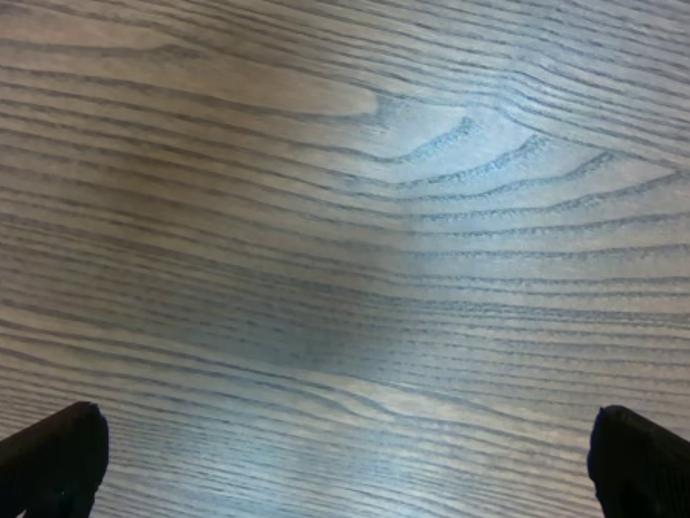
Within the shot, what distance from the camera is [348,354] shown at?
0.736ft

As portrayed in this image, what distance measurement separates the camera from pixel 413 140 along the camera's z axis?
20.6 centimetres

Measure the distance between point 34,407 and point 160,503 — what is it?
72 mm

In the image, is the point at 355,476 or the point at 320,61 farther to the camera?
the point at 355,476

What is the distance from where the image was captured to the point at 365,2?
195 millimetres

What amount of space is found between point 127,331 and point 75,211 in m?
0.06

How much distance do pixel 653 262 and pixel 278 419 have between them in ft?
0.59

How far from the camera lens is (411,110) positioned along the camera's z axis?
0.20 m

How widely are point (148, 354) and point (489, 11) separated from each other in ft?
0.66

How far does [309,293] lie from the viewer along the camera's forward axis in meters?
0.22

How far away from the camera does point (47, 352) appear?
0.725 ft

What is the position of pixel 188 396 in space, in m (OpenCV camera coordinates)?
(-0.070, 0.061, 0.227)

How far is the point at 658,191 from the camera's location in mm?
213

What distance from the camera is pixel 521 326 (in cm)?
22.4

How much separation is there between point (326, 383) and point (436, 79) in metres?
0.14

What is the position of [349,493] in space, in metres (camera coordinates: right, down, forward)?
(0.002, 0.111, 0.239)

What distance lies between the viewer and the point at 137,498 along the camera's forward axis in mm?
237

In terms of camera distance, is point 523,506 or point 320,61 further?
point 523,506

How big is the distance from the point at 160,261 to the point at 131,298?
0.02 metres

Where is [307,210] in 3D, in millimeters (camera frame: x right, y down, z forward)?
(-15, -20, 211)

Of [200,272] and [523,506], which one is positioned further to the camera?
[523,506]
